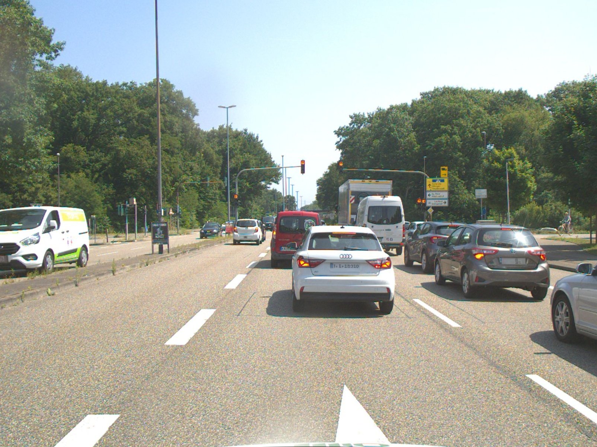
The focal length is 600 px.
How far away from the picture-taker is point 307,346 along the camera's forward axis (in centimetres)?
741

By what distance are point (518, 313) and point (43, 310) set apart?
26.1ft

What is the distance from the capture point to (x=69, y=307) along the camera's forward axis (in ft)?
34.4

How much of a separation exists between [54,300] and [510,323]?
7.95 m

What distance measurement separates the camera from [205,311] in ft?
33.2

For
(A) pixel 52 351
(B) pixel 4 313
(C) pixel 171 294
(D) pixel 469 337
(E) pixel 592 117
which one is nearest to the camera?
(A) pixel 52 351

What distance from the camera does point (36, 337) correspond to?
772 centimetres

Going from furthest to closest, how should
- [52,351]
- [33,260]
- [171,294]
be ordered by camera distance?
[33,260] > [171,294] > [52,351]

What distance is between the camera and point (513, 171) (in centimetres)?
5322

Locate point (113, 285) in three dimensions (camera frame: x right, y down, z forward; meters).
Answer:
(-4.21, 1.34, 13.79)

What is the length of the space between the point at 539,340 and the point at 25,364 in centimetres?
620

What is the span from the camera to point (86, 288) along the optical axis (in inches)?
513

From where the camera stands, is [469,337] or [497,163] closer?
[469,337]

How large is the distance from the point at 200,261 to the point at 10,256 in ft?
22.1

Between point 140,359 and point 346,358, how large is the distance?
2.27 metres

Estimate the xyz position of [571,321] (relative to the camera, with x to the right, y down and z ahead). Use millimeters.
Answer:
(3602, 1235, 7899)

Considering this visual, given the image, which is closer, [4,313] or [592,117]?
[4,313]

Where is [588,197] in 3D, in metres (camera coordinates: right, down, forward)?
(14.82, -1.28, 30.52)

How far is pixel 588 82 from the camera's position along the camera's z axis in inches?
1225

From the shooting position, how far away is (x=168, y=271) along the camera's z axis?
1738 cm

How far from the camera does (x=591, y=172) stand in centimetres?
2652

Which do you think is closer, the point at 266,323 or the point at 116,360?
the point at 116,360

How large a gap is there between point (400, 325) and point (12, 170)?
1551 inches
